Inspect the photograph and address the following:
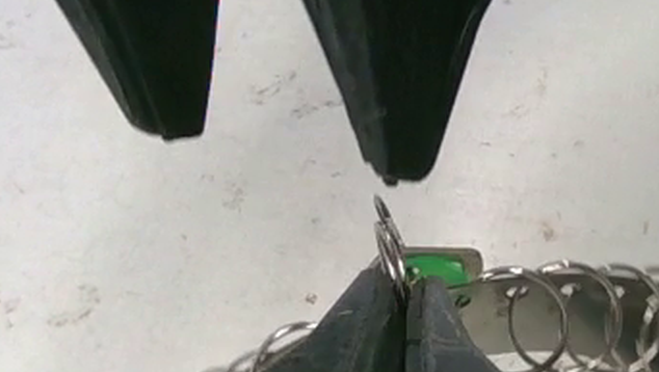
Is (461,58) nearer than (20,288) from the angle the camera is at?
Yes

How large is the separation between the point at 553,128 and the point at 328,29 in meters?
0.31

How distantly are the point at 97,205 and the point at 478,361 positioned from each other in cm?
36.7

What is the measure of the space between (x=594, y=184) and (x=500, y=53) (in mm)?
105

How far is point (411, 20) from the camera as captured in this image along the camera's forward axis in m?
0.12

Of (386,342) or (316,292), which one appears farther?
(316,292)

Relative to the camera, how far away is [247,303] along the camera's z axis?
0.38 meters

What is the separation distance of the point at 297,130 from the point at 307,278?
9.6 cm

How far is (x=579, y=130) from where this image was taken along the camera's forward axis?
15.70 inches

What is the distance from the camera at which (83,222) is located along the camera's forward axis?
17.05 inches

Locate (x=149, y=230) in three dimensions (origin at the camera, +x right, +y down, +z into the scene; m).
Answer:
(-0.086, 0.022, 0.420)

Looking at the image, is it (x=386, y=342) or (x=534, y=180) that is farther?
(x=534, y=180)

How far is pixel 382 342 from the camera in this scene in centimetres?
11.3

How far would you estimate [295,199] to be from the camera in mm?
411

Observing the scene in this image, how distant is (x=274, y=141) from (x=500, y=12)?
0.487ft

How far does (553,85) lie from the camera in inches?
16.63

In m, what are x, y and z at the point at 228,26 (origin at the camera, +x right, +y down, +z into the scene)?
(-0.059, -0.096, 0.515)

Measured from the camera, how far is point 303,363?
99 mm

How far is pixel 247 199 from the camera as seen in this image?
1.371 ft

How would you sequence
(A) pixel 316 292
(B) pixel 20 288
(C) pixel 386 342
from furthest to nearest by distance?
1. (B) pixel 20 288
2. (A) pixel 316 292
3. (C) pixel 386 342

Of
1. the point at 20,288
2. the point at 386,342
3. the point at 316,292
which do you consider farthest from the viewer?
the point at 20,288

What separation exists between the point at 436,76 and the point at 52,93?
42.2 cm

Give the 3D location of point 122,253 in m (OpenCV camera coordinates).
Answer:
(-0.097, 0.032, 0.414)
